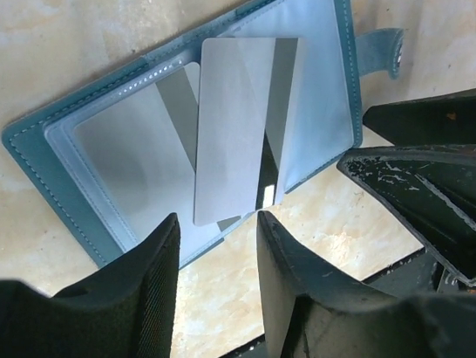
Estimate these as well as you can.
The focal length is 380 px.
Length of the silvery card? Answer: 0.085 m
